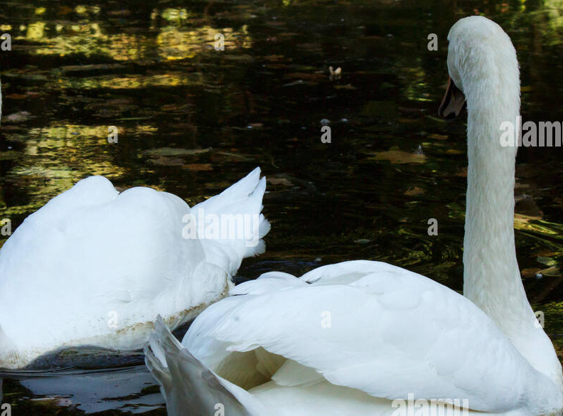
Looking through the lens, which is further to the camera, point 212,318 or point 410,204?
point 410,204

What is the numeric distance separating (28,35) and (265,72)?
2.67m

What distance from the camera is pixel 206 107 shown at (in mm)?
9354

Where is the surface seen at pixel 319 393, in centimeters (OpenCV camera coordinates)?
(13, 63, 410)

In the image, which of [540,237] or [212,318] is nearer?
[212,318]

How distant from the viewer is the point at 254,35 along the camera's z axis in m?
11.8

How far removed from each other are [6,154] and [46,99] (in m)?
1.47

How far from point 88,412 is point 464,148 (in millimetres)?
4339

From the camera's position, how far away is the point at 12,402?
4.85 metres

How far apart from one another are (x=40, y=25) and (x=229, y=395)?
8.99m

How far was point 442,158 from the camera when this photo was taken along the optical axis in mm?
8203

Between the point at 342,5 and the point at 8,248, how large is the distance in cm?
810

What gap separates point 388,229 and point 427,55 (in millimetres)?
4527

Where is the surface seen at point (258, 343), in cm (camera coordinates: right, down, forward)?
(-7, 43, 381)

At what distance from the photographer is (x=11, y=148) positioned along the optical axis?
833cm

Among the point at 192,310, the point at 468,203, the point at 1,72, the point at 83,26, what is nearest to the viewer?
the point at 468,203

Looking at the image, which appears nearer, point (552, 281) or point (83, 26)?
point (552, 281)

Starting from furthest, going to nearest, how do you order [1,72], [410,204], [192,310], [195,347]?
[1,72] > [410,204] > [192,310] > [195,347]

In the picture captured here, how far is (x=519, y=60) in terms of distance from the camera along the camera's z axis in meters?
10.9

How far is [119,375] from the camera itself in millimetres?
5160

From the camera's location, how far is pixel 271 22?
1236 centimetres

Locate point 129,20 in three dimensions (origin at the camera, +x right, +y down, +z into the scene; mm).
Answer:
(-1535, -1890, 12353)
